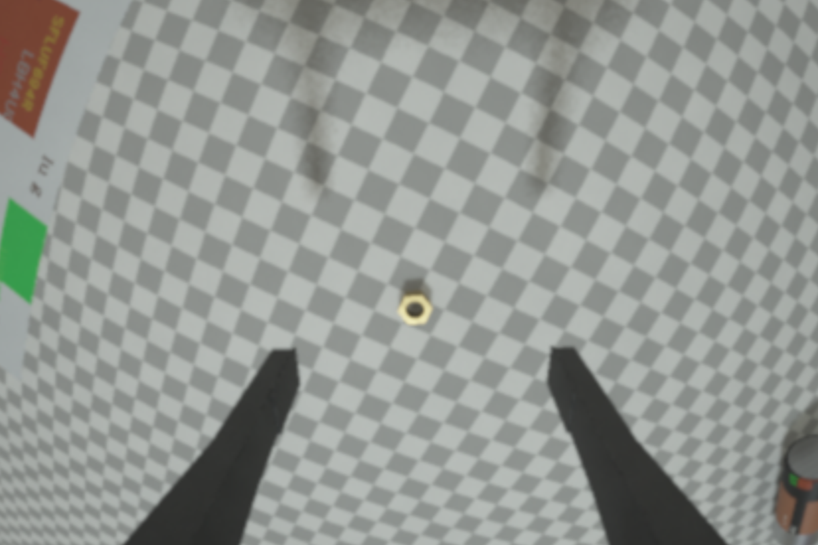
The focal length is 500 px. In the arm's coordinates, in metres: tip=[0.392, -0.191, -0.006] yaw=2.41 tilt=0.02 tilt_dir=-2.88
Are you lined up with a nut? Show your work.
Nut: pixel (415, 314)
Spot straight below the gripper: (421, 300)
Gap right in the picture: about -0.002 m
Gap up in the picture: about -0.007 m
Picture right, in the arm's axes = (cos(yaw), sin(yaw)) = (cos(2.41), sin(2.41)) = (-0.744, 0.668)
Picture up, in the arm's axes = (-sin(yaw), cos(yaw)) = (-0.668, -0.744)
Move = gap right * picture right + gap up * picture up = -0.002 * (-0.744, 0.668) + (-0.007) * (-0.668, -0.744) = (0.006, 0.004) m
New position = tip + move = (0.392, -0.191) + (0.006, 0.004) = (0.398, -0.187) m
Length of the move = sqrt(0.006^2 + 0.004^2) = 0.007 m
Lined up (within 0.02 m)? 0.007 < 0.02, so yes
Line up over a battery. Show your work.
Battery: pixel (807, 490)
Spot straight below the gripper: (421, 300)
Gap right in the picture: about 0.183 m
Gap up in the picture: about -0.099 m
Picture right, in the arm's axes = (cos(yaw), sin(yaw)) = (cos(2.41), sin(2.41)) = (-0.744, 0.668)
Picture up, in the arm's axes = (-sin(yaw), cos(yaw)) = (-0.668, -0.744)
Move = gap right * picture right + gap up * picture up = 0.183 * (-0.744, 0.668) + (-0.099) * (-0.668, -0.744) = (-0.070, 0.196) m
New position = tip + move = (0.392, -0.191) + (-0.070, 0.196) = (0.322, 0.005) m
Length of the move = sqrt((-0.070)^2 + 0.196^2) = 0.208 m
Already lined up (within 0.02 m)? 0.208 >= 0.02, so no
